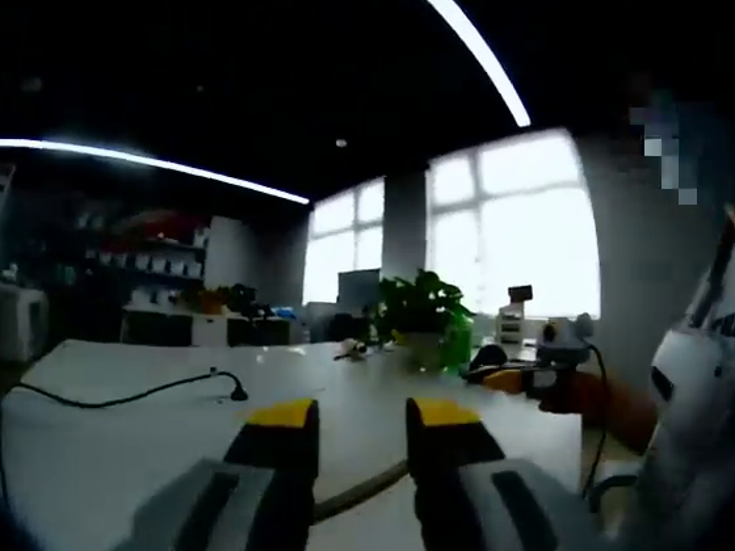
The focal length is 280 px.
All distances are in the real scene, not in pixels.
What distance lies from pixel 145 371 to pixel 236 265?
4570 millimetres

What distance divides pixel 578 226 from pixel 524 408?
207.5cm

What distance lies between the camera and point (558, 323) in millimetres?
316

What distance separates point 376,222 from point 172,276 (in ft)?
11.28

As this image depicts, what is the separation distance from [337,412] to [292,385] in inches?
8.13

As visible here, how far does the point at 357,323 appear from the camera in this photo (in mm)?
1857

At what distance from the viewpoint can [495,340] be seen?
60.88 inches

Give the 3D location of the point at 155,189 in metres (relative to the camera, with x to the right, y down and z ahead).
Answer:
(-3.691, -1.518, 3.567)

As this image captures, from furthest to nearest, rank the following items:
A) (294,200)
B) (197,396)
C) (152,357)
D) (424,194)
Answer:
(294,200), (424,194), (152,357), (197,396)

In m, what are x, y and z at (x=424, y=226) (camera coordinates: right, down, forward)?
(0.617, -0.532, 2.898)

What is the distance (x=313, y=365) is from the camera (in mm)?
889

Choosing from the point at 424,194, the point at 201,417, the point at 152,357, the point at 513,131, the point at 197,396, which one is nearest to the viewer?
the point at 201,417

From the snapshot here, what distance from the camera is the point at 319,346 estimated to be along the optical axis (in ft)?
4.25

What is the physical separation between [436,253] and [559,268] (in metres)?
1.30

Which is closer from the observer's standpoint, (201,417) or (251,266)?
(201,417)

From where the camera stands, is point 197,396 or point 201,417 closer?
point 201,417

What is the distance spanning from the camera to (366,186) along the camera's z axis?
369.9 centimetres

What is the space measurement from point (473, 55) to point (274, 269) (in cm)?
464.8

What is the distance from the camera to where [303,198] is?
14.330ft

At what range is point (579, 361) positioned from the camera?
0.28 meters

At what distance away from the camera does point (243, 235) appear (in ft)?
15.91

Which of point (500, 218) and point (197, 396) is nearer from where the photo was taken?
point (197, 396)

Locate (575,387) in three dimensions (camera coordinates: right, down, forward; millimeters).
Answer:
(275, 147, 263)
